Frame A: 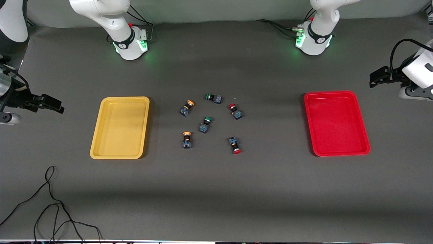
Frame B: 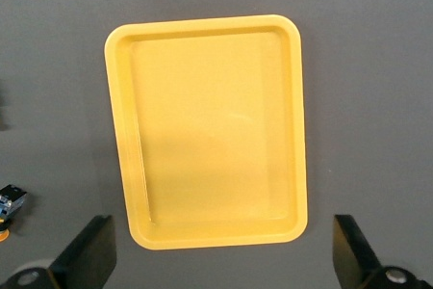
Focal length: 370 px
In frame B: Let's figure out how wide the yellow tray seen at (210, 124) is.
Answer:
10.4 inches
